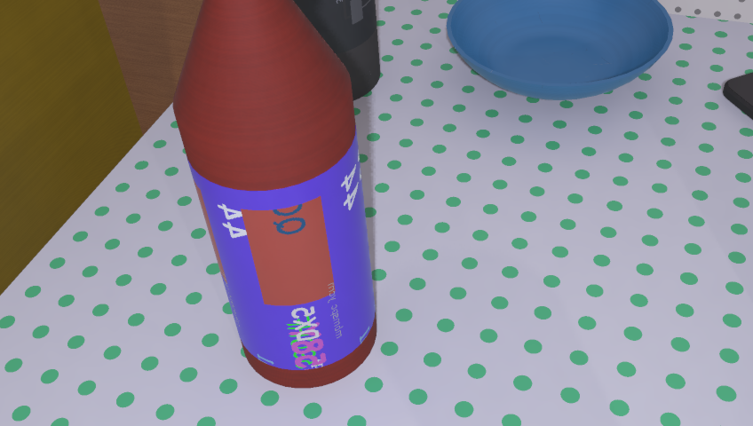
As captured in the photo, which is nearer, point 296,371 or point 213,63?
point 213,63

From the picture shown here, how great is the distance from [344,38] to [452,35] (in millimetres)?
74

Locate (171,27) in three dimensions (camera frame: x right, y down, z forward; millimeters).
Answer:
(-494, -447, 1982)

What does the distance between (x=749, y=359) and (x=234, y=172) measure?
0.258 metres

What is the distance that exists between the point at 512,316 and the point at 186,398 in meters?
0.166

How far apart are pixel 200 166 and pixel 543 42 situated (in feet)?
1.158

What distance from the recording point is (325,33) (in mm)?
518

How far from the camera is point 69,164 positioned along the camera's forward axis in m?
0.847

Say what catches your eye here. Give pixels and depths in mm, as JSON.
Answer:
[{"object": "bowl", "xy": [559, 43], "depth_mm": 587}]

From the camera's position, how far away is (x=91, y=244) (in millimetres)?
475

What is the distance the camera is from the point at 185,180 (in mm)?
511

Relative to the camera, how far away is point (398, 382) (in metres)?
0.392

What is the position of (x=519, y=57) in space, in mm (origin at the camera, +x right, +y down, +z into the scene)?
(101, -110, 578)

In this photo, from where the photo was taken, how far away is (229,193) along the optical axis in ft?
1.017

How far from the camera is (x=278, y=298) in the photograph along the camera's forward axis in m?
0.348

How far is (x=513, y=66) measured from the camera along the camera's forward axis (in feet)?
1.872

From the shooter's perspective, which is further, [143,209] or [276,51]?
[143,209]

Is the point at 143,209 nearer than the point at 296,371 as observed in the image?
No
